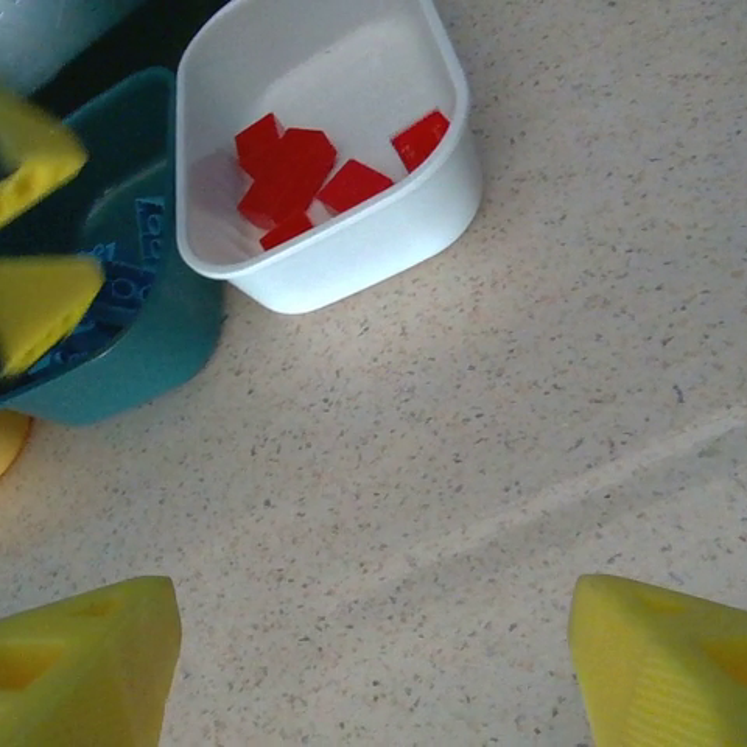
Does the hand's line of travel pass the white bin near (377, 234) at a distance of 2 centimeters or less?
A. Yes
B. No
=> A
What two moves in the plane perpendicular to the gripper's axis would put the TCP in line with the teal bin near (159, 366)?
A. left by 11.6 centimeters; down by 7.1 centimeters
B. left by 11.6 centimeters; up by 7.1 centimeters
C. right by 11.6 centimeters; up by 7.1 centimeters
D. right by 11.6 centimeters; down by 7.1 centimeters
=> A
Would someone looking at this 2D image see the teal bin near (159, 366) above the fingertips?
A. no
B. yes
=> B
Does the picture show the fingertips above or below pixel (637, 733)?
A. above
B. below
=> A
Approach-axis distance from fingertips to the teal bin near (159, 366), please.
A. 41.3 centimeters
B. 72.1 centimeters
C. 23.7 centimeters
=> C
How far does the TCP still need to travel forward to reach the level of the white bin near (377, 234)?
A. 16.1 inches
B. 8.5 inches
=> B
